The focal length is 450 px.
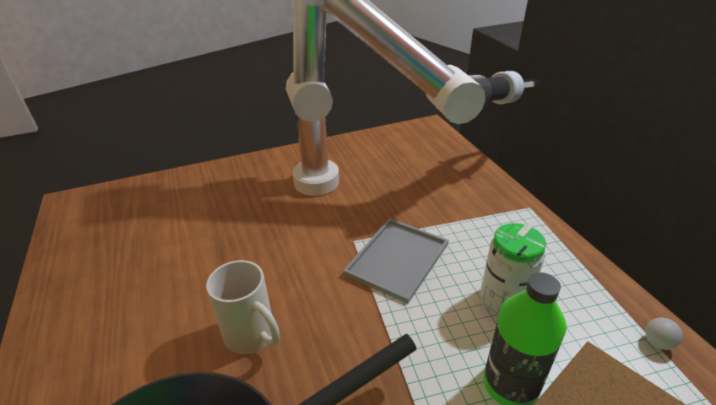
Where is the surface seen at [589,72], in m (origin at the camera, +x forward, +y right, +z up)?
(0.943, 0.483, 0.270)

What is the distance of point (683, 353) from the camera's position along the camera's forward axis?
585mm

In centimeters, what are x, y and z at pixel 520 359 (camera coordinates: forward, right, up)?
(47.4, 17.0, -16.5)

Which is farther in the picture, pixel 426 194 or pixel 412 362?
pixel 426 194

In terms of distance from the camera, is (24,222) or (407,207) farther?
(24,222)

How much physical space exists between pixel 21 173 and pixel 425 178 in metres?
2.344

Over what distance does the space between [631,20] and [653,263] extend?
47.2cm

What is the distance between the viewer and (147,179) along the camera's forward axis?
36.65 inches

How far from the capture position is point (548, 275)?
17.90 inches

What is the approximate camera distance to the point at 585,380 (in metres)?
0.499

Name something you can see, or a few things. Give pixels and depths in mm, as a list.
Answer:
- mug [243, 311]: 548 mm
- ball [664, 333]: 566 mm
- jar [511, 263]: 571 mm
- bottle [525, 342]: 457 mm

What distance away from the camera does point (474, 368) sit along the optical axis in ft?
1.872

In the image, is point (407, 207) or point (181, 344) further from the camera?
point (407, 207)

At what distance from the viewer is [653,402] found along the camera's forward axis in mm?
477

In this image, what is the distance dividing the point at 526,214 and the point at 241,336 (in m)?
0.529

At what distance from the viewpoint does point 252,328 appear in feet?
1.872

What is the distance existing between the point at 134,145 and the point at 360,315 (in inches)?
91.32

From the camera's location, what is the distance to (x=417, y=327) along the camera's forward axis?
621mm
